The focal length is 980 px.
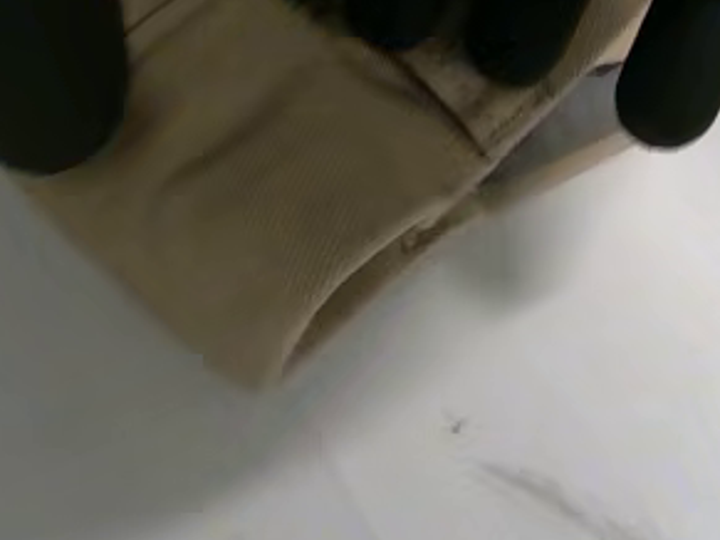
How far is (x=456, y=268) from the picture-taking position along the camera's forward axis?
0.154 metres

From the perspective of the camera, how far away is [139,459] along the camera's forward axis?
10.6cm

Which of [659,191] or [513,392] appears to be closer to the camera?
[513,392]

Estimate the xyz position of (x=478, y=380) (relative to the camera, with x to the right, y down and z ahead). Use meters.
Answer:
(0.017, 0.015, 0.143)

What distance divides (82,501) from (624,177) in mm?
140

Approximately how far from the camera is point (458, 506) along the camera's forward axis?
0.128 metres

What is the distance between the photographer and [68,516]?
0.325 ft

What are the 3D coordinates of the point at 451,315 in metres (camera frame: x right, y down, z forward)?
(0.014, 0.007, 0.147)

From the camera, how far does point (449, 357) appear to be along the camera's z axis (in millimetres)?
142

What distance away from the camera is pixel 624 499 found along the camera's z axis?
5.84 inches

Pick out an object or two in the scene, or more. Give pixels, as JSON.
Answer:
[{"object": "cloth", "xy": [241, 194]}]

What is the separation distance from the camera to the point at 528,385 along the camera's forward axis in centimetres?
14.9

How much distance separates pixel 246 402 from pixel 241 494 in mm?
11

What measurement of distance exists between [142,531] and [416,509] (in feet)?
0.119

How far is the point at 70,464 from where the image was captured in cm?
10.2

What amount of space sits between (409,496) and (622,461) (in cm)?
4.4
